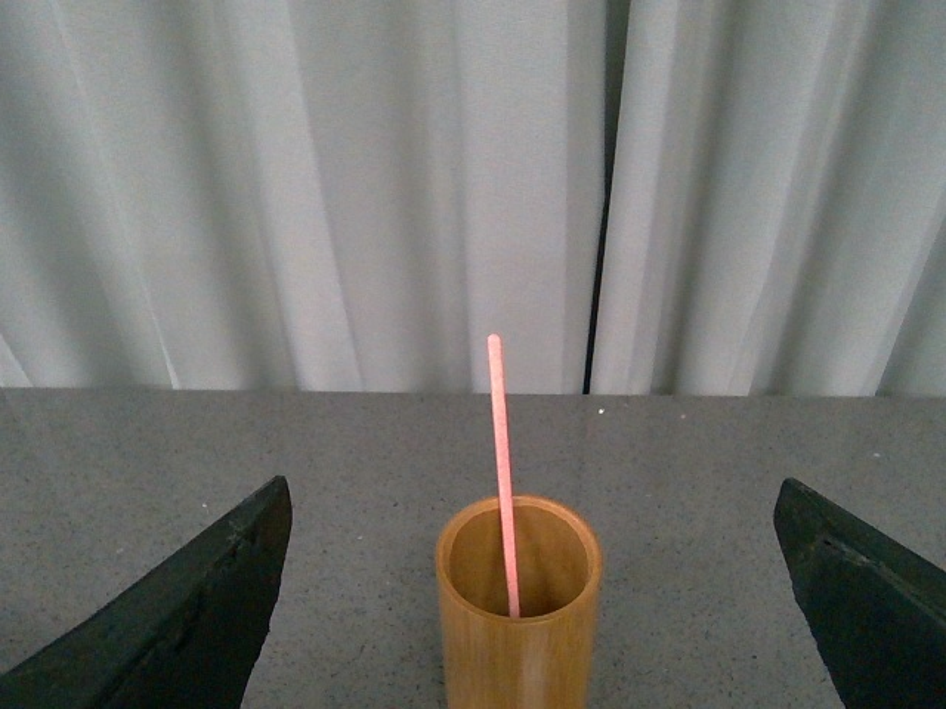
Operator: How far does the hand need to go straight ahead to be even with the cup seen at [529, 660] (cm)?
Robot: About 8.5 centimetres.
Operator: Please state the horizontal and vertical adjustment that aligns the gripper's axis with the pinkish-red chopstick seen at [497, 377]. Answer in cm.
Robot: Go 0.4 centimetres to the right and 9.2 centimetres down.
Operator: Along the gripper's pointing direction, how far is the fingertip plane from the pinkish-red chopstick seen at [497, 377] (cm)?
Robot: Around 18.8 centimetres to go.
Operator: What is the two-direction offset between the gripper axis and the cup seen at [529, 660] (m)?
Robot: To line the gripper up with the cup seen at [529, 660] in its own frame, it should move 0.017 metres to the right and 0.179 metres down.
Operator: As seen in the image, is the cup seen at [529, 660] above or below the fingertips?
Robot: In the image, the cup seen at [529, 660] is below the fingertips.
